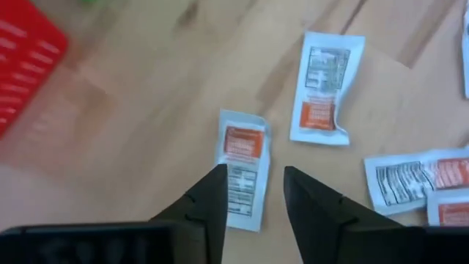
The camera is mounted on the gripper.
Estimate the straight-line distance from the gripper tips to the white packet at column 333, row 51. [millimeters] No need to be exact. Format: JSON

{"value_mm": 86}

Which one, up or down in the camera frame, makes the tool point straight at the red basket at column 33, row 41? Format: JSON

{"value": "up"}

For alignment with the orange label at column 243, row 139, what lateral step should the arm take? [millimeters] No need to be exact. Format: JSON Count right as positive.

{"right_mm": -6}

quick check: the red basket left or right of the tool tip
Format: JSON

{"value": "left"}

